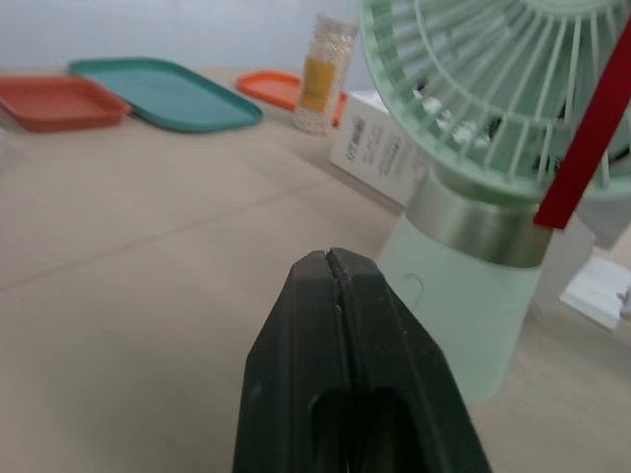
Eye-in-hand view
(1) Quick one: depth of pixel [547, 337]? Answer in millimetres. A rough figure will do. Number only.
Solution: 312
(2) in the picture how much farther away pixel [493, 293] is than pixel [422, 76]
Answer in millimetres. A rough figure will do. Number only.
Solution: 33
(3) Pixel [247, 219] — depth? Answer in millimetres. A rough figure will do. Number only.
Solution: 346
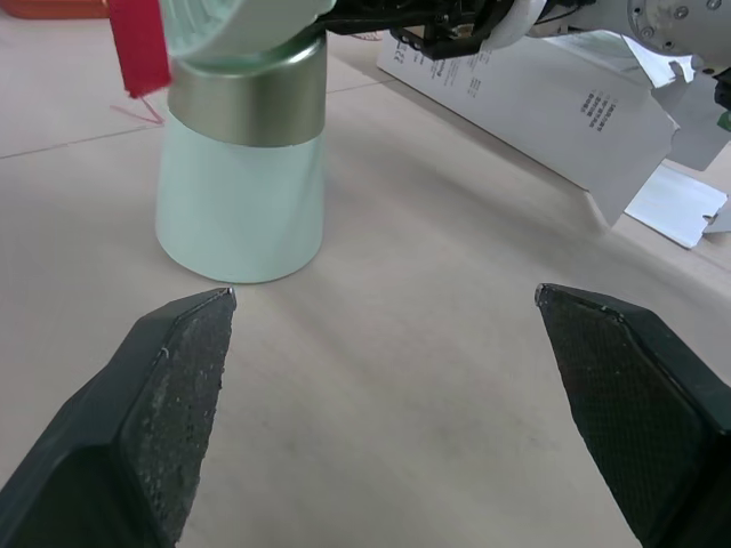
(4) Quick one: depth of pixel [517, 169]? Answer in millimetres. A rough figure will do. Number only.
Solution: 367
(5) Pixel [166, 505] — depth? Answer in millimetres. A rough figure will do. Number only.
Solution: 65
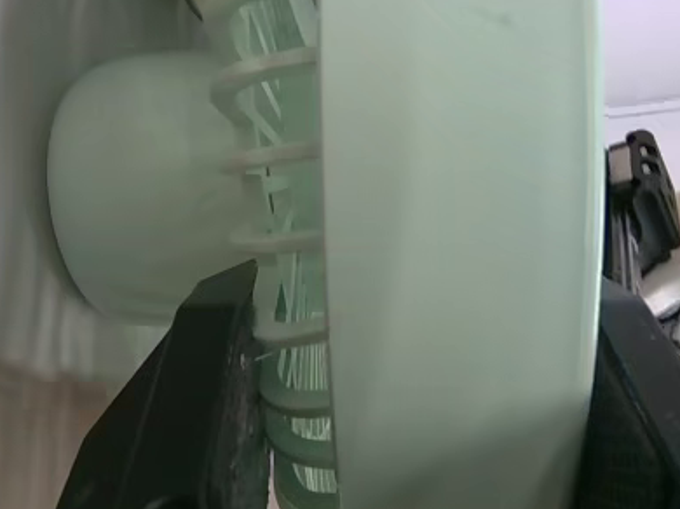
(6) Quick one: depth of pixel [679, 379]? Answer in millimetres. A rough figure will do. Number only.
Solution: 61
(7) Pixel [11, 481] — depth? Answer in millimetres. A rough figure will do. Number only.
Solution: 103
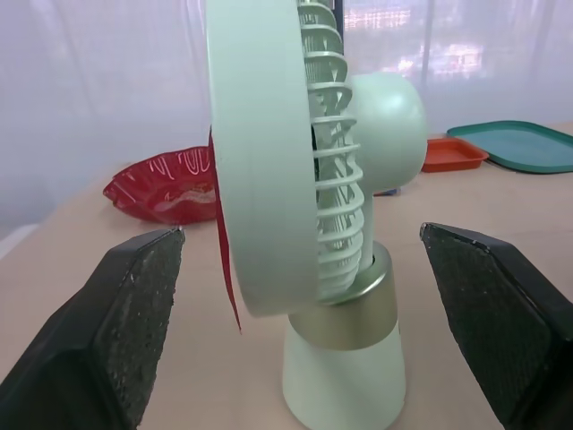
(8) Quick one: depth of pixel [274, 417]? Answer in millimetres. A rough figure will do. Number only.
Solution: 211
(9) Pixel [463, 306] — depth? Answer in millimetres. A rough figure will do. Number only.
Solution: 81
